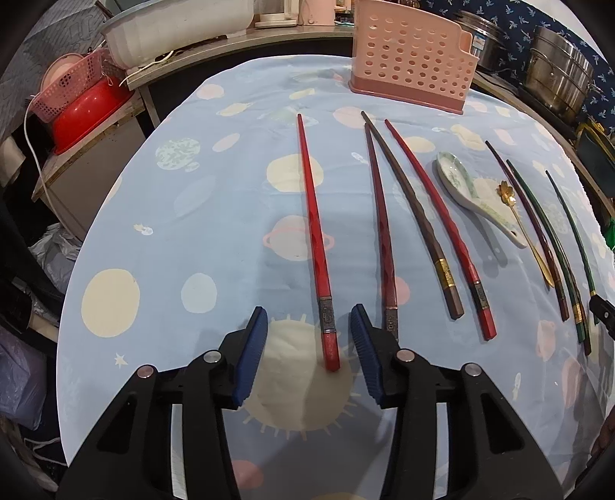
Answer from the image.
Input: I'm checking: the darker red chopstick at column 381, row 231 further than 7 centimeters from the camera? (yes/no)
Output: yes
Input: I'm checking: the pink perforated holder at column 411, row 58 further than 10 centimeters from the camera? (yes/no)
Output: yes
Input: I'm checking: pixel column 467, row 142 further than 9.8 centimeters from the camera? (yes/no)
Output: yes
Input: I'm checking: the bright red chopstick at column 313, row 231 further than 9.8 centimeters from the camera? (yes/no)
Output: yes
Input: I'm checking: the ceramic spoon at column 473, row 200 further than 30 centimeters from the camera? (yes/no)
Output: no
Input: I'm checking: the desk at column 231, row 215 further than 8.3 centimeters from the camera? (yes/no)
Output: yes
